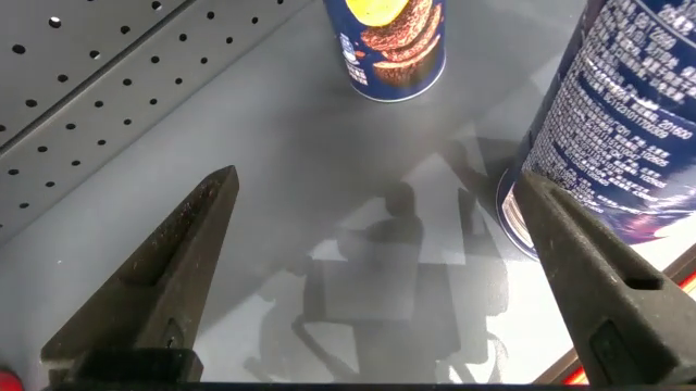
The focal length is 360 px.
What's the camera depth reading for point (644,214) (cm)? A rough figure will do.
11
Is point (107,95) located more distant from the camera compared to point (353,314)? Yes or no?
Yes
Which is closest to the camera between point (401,363) and point (201,106)?
point (401,363)
